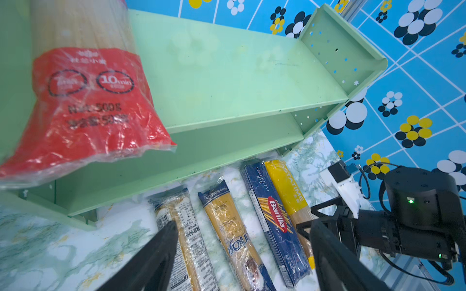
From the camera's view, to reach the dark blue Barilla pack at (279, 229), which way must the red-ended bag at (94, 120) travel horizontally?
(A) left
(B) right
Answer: (B)
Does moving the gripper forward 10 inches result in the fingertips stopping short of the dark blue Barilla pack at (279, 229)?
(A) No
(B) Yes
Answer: (A)
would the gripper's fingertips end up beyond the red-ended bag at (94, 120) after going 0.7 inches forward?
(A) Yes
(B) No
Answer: (B)
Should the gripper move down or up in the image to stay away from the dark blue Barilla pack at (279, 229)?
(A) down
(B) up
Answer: (B)
